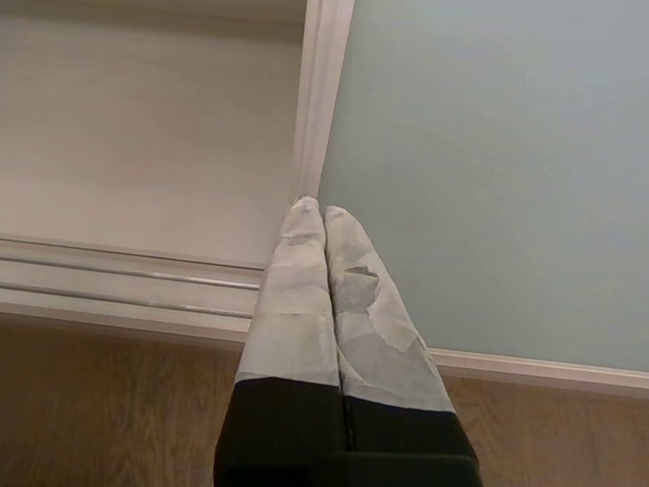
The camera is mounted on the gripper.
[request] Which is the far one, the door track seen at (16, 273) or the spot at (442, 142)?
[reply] door track seen at (16, 273)
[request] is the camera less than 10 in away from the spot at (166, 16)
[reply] no
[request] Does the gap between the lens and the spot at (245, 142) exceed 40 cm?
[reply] yes
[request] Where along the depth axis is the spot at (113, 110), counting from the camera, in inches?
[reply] 30.1
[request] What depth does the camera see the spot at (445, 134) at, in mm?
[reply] 276
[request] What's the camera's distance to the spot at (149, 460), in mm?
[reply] 628
